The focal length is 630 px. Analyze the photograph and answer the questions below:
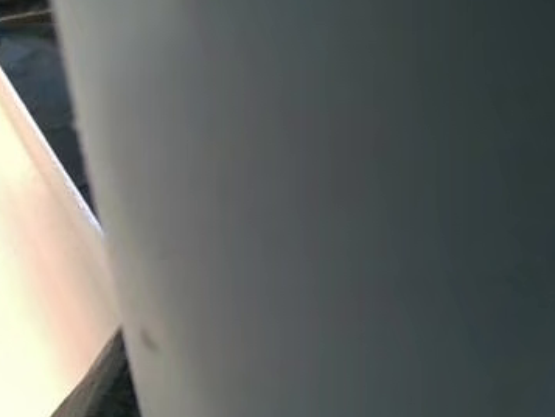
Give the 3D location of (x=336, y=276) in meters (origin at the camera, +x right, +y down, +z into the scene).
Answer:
(0.005, 0.006, 0.051)

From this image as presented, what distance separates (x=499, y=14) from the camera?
44mm

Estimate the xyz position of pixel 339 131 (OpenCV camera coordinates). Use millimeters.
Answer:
(5, -6, 48)

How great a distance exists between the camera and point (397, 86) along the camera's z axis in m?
0.046

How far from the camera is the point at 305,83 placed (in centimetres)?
4.9

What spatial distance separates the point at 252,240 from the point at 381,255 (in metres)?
0.011

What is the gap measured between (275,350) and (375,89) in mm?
24

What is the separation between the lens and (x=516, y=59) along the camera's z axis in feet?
0.147

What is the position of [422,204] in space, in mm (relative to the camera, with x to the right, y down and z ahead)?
(11, 0, 48)

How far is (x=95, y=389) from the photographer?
67 millimetres

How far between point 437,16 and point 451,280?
0.020 m

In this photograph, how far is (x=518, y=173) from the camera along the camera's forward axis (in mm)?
47

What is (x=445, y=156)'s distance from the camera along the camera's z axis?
0.153 feet

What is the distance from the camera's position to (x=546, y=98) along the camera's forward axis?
46 mm

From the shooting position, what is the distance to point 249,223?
0.177 feet

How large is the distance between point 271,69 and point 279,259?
1.6 cm
